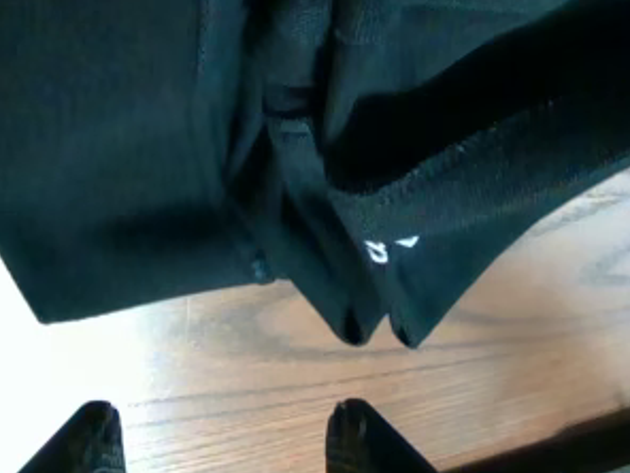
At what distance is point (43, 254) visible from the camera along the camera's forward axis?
0.587 feet

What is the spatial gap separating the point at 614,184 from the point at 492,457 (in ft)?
0.691

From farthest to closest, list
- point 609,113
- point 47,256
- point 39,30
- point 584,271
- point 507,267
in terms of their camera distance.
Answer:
point 584,271, point 507,267, point 609,113, point 47,256, point 39,30

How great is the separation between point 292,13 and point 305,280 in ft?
0.273

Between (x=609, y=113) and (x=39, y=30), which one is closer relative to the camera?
(x=39, y=30)

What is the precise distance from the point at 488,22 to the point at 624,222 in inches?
6.97

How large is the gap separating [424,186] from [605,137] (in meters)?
0.054

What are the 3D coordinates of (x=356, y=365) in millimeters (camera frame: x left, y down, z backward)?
(-16, 55, -305)

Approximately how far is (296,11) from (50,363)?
0.447 ft

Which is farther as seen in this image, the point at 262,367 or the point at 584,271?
the point at 584,271

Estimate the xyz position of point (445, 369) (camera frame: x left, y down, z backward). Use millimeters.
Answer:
(-61, 63, -345)

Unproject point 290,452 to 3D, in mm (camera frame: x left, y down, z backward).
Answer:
(13, 100, -329)

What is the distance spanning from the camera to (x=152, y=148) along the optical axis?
169 millimetres

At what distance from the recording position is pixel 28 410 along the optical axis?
0.742 ft

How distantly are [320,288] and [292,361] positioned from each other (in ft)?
0.241

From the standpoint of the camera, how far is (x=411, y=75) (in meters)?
0.188

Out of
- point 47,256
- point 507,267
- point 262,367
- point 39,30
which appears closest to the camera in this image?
point 39,30

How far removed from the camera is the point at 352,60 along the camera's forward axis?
0.565ft

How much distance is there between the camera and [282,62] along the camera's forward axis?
0.555 ft

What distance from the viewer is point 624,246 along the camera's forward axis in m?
0.348

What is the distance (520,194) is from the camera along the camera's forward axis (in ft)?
0.665

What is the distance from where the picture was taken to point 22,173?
159 millimetres

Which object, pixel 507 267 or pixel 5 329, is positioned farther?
pixel 507 267
